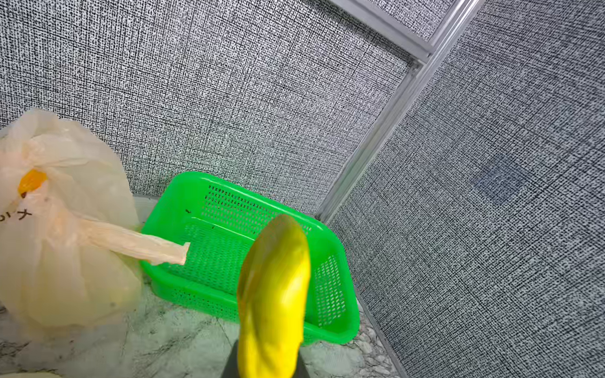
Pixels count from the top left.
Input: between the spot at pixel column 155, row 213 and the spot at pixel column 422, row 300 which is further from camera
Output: The spot at pixel column 422, row 300
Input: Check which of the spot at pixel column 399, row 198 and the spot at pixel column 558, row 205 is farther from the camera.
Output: The spot at pixel column 399, row 198
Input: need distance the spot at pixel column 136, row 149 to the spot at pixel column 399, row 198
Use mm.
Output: 612 millimeters
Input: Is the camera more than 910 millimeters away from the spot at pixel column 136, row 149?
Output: No
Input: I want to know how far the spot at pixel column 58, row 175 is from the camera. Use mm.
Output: 239 millimeters
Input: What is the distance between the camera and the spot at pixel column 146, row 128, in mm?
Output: 504 millimeters
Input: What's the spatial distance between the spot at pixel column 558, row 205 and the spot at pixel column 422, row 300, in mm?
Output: 283 millimeters
